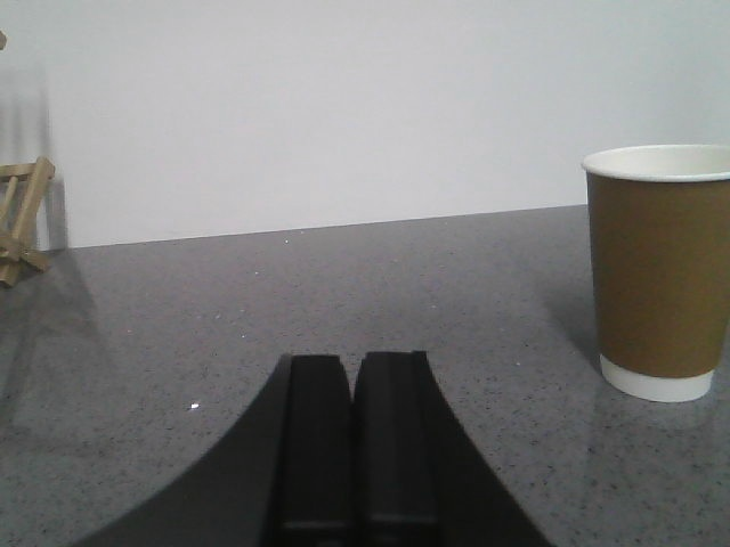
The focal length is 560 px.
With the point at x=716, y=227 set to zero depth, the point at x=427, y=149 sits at 415 millimetres.
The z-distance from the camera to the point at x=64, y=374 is 409 millimetres.
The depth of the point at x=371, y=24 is 642 millimetres.
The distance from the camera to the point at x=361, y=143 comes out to 680 millimetres.
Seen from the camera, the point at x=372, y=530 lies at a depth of 71 millimetres.
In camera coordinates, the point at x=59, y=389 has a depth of 390 millimetres.
